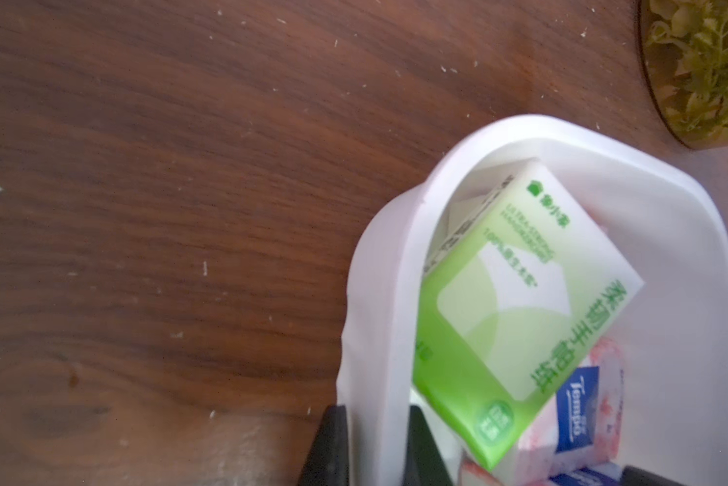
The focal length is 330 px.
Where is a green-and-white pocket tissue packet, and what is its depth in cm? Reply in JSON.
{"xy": [527, 284], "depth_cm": 9.6}
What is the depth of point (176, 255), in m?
0.11
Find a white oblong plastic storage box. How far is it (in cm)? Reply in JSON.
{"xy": [674, 331], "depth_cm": 15.2}
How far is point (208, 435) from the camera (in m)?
0.11
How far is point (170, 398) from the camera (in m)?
0.10
